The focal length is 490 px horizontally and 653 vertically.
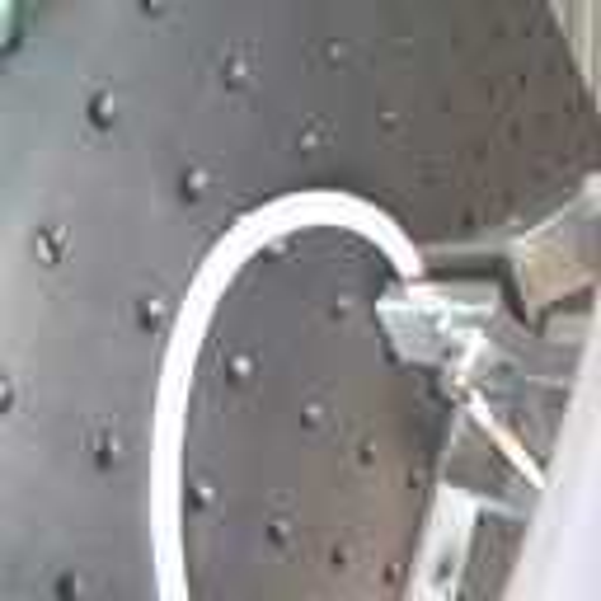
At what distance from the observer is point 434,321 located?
123mm

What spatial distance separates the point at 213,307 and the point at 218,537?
42 millimetres

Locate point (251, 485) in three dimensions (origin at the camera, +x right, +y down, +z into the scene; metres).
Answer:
(-0.011, 0.035, 0.119)

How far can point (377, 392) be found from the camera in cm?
14.5

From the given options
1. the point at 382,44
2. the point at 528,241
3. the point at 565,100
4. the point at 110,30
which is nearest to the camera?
the point at 110,30

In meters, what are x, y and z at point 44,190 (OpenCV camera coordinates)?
(-0.051, -0.017, 0.090)

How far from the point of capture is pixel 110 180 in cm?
9.9

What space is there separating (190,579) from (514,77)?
0.202 metres

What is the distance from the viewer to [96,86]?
0.097 m

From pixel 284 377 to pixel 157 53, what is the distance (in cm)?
6.7

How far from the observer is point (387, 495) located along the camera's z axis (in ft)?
0.485

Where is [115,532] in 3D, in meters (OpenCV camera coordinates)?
(-0.039, 0.038, 0.098)

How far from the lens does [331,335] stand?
5.29 inches

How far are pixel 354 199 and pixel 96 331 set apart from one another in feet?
0.227

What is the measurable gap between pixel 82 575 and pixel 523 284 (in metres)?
0.119

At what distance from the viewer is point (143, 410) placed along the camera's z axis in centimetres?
10.3

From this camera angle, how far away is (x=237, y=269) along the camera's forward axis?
0.384ft

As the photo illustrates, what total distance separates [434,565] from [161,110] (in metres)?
0.138

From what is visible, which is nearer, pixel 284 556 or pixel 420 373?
pixel 284 556

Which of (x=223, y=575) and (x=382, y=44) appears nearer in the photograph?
(x=223, y=575)

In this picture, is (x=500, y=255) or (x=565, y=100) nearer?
(x=500, y=255)

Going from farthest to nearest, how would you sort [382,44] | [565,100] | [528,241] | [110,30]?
[565,100] > [382,44] > [528,241] > [110,30]

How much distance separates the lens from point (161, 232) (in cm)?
10.6
